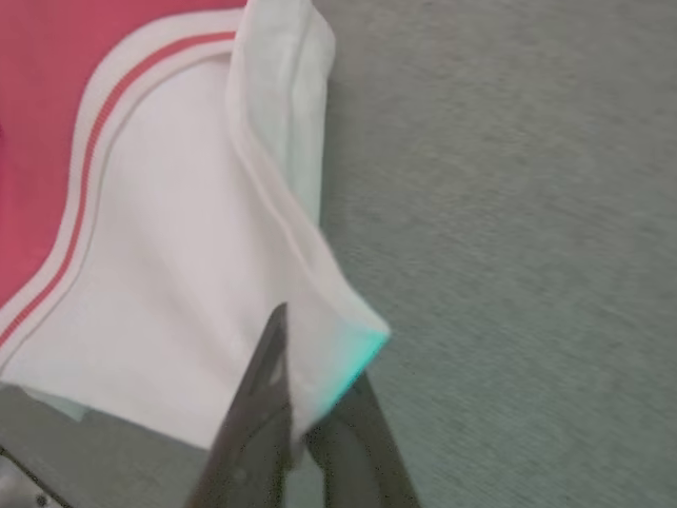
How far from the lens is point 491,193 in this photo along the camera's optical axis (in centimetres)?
17.1

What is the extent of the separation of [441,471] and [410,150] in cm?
10.5

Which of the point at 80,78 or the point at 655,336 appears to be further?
the point at 80,78

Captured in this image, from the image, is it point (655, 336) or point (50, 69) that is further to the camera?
point (50, 69)

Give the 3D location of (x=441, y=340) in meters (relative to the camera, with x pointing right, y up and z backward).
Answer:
(0.033, -0.028, -0.168)

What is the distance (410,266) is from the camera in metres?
0.172

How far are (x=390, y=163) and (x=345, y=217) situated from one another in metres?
0.023

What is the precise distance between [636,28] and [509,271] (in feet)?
0.289

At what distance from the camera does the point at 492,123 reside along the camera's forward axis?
0.572 ft

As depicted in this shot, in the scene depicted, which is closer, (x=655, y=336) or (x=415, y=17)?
(x=655, y=336)

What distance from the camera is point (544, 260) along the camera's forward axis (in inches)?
6.52

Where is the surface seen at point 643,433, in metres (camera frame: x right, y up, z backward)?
(0.089, -0.053, -0.155)

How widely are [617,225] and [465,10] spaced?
0.286 feet

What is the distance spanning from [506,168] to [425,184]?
0.084 feet

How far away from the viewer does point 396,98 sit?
0.594 ft

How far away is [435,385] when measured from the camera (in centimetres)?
16.7

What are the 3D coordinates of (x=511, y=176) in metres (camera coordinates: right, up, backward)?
(0.055, 0.025, -0.171)

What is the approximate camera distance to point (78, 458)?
0.632 ft

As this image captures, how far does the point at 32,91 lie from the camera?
18.7 centimetres

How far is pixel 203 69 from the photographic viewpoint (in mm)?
172

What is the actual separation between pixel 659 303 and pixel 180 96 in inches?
6.37
